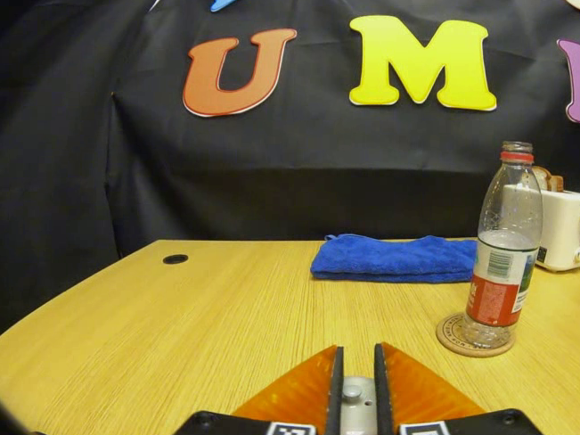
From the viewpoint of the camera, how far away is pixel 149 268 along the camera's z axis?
496mm

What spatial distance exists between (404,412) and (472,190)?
61.0cm

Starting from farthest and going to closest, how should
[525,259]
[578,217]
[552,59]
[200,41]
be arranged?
[200,41]
[552,59]
[578,217]
[525,259]

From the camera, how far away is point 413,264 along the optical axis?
39.5 cm

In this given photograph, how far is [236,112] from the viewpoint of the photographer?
2.089ft

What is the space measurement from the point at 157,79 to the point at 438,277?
897 millimetres

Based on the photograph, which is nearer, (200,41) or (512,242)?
(512,242)

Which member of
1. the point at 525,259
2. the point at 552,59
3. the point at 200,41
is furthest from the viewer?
the point at 200,41

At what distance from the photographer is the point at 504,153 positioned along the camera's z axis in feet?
0.582

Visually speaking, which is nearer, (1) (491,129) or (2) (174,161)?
(1) (491,129)

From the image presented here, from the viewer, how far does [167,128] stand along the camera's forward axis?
0.678 m

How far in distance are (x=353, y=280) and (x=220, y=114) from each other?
53.6cm

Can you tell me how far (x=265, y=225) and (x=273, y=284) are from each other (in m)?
0.262

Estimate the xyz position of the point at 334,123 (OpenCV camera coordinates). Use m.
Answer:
(0.089, -0.236, 0.588)

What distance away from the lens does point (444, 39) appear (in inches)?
19.09

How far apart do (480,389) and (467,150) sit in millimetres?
554

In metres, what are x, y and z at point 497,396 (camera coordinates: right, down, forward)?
(0.152, 0.165, 0.134)

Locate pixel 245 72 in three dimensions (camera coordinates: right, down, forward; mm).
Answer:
(-138, -414, 633)

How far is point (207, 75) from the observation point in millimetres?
654

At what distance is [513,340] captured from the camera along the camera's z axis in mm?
193

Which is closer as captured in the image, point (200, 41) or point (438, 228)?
point (438, 228)

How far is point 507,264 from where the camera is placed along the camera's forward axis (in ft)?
0.578

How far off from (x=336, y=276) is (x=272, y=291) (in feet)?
0.339
